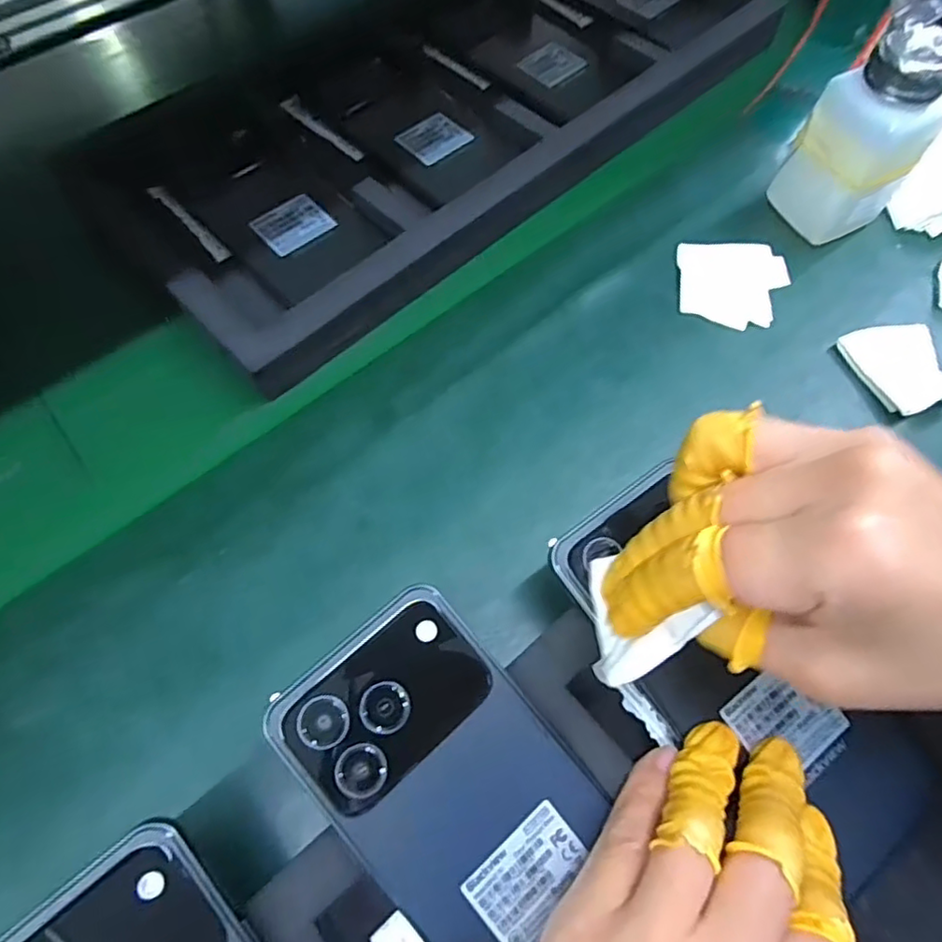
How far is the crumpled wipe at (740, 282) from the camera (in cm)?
36.0
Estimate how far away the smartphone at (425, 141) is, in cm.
41.2
